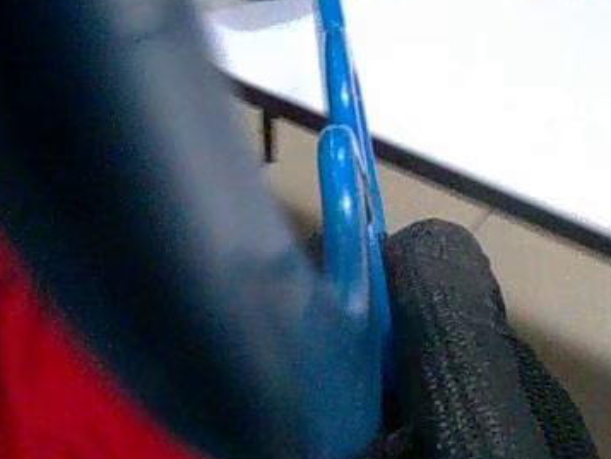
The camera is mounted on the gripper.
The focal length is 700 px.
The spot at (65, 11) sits 6.1 centimeters from the camera.
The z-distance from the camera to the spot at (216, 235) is 7.3 centimeters.
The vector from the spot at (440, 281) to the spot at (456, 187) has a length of 24.6 centimeters.
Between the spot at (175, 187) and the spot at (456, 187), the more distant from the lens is the spot at (456, 187).
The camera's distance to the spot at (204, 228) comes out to 7.4 centimeters.
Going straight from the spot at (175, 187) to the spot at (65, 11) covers 2.0 centimeters.
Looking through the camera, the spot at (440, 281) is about 7.6 centimeters away.
